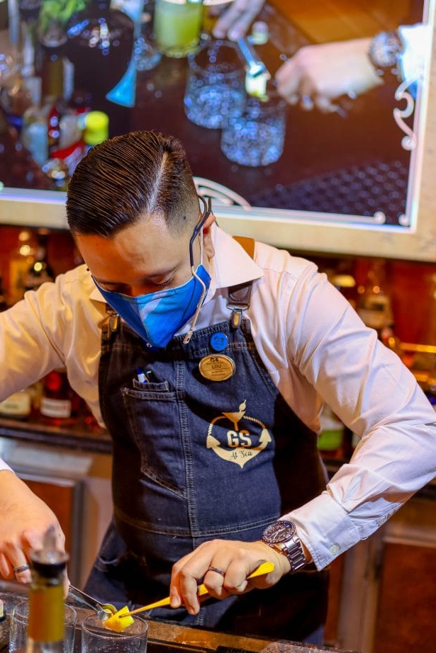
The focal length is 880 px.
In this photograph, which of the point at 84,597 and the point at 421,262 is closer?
the point at 84,597

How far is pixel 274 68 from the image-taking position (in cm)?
262

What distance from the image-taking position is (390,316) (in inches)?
109

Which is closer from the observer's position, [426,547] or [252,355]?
[252,355]

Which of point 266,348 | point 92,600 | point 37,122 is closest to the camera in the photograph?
point 92,600

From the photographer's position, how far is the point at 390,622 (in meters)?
2.47

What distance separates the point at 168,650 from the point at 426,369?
1.57m

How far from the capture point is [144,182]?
1.44m

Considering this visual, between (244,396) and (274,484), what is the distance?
0.19m

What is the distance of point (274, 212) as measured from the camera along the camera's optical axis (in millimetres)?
2671

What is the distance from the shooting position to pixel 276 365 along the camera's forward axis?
171 centimetres

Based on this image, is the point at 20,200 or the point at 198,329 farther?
the point at 20,200

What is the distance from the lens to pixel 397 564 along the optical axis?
2.45 metres

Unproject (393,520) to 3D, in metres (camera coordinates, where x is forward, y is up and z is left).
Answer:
(2.43, -0.54, -0.49)

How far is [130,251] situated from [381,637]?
1.56 metres

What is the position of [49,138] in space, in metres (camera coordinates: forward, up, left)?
(2.85, 0.61, 0.55)

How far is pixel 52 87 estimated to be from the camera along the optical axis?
282 cm

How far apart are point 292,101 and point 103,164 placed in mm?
1313

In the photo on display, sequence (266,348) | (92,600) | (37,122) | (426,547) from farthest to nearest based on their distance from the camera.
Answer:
(37,122) → (426,547) → (266,348) → (92,600)

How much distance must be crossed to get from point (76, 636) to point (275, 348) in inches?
24.8

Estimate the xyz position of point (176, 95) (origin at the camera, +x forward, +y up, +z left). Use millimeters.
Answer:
(2699, 707, 128)

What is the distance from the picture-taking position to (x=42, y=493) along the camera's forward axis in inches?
106

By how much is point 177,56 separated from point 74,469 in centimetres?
130
